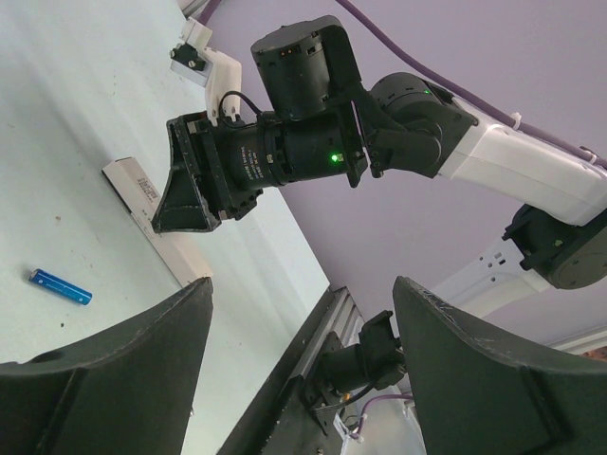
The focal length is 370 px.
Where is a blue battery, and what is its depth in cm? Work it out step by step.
Location: (60, 286)
Endpoints: (32, 273), (89, 300)
Apparent span = sqrt((89 - 32)^2 + (300 - 273)^2) = 63 px
Real span: about 4.4 cm
Depth = focal length * real span / apparent span = 370 * 4.4 / 63 = 25.8 cm
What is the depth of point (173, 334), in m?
0.105
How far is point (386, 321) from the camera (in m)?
0.533
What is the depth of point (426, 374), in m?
0.110
